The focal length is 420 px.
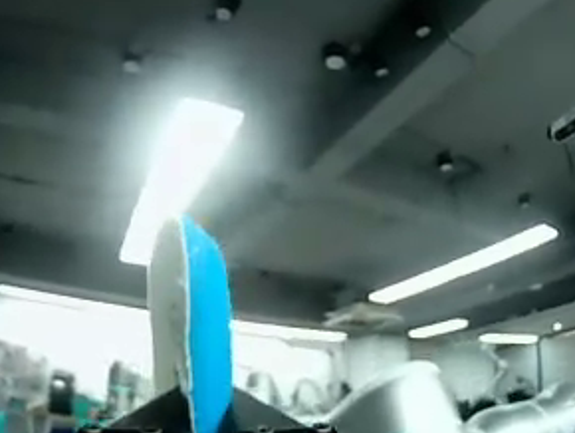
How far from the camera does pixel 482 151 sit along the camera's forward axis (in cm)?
284.2

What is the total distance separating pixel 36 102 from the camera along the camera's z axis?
2229mm

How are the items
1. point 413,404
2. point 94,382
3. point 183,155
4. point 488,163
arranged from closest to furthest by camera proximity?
point 413,404
point 183,155
point 488,163
point 94,382

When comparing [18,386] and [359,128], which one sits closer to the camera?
[359,128]

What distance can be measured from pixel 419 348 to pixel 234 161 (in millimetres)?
3844

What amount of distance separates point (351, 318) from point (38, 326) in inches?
150.30

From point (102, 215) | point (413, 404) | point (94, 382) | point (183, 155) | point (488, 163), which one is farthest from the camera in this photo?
point (94, 382)

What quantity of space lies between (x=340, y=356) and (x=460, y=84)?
368.4cm

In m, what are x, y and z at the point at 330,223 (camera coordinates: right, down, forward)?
(0.377, 0.059, 3.688)

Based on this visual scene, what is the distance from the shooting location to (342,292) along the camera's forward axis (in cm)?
518.7

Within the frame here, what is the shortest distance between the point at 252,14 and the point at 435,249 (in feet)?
9.689

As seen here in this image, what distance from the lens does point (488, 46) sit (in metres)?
1.656

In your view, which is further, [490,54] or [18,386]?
[18,386]

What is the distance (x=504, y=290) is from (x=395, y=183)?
3151mm

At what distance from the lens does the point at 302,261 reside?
4.408 m

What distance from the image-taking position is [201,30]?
2.038 metres

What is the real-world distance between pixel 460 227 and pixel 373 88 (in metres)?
1.951

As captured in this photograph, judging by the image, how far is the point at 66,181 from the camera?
122.93 inches

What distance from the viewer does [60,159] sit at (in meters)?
2.876

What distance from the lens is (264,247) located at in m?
4.128

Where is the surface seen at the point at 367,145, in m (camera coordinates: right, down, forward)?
(0.475, -0.407, 2.401)

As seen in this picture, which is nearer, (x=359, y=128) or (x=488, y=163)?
(x=359, y=128)

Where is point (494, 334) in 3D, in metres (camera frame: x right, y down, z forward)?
(3.098, 1.630, 5.448)
